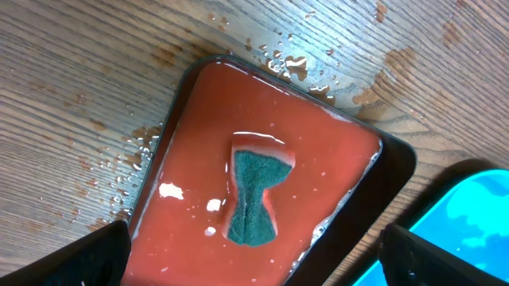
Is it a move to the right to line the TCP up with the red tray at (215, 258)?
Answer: No.
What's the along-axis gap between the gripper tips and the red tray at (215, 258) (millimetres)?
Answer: 115 millimetres.
